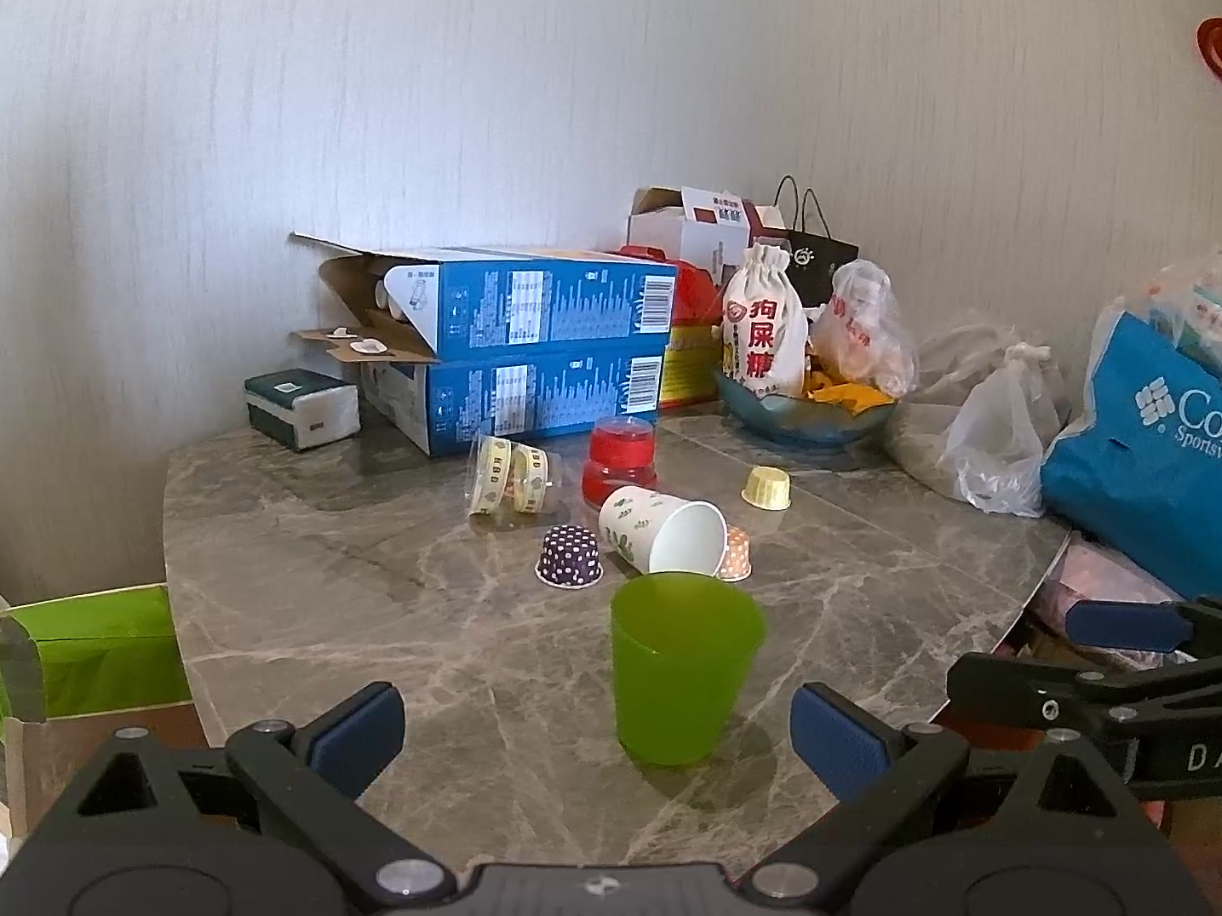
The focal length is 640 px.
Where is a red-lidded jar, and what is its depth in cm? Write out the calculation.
Position in the image: (622, 449)
Opposite edges: (587, 462), (653, 461)
Apparent span = √((653 - 587)² + (462 - 461)²) = 66 px
Real span ≈ 5.9 cm
Distance = focal length × real span / apparent span = 640 × 5.9 / 66 = 57.2 cm
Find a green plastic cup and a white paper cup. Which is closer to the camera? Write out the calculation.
Green plastic cup: pixel (688, 638), depth ≈ 32.5 cm
White paper cup: pixel (655, 529), depth ≈ 42.9 cm
Compare the depths: 32.5 < 42.9
Answer: green plastic cup
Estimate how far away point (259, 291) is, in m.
0.668
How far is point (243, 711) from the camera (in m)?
0.319
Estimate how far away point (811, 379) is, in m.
0.795
